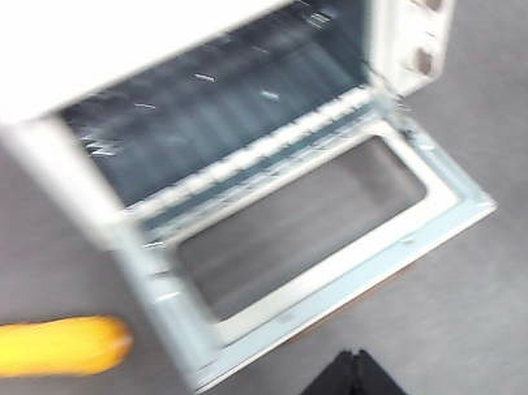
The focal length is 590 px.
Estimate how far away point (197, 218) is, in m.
0.53
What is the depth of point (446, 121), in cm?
60.9
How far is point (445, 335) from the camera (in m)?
0.51
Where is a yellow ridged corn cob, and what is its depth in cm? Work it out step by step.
Pixel: (89, 344)
Edges: (37, 323), (41, 374)
Span in the image = √((41 - 37)² + (374 - 323)²) = 51 px
Actual span ≈ 4.1 cm
Distance = focal length · actual span / span in the image = 590 · 4.1 / 51 = 47.4 cm
